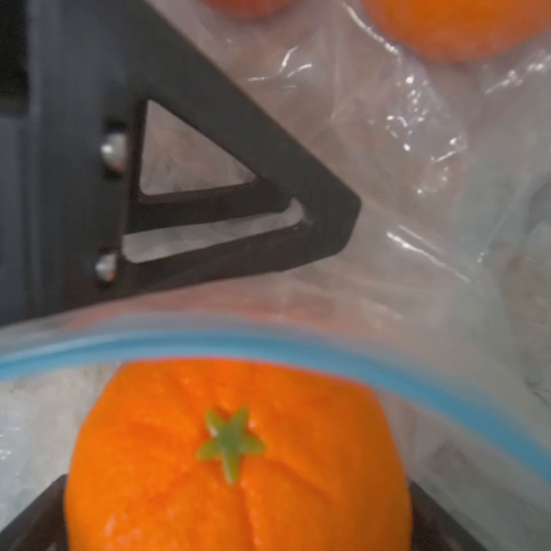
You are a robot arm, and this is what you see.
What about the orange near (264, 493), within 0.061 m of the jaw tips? Yes.
